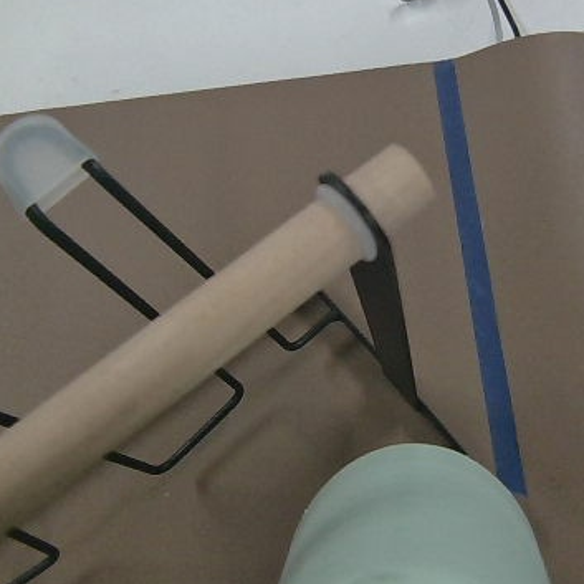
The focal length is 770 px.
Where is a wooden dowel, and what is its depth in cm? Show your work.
Position in the image: (126, 381)
Opposite edges: (65, 386), (113, 449)
Apparent size = sqrt((113 - 65)^2 + (449 - 386)^2) = 79 px
Physical size ≈ 1.3 cm
Depth = focal length * physical size / apparent size = 770 * 1.3 / 79 = 12.7 cm
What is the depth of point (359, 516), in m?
0.165
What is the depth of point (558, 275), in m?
0.321
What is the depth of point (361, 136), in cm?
35.4
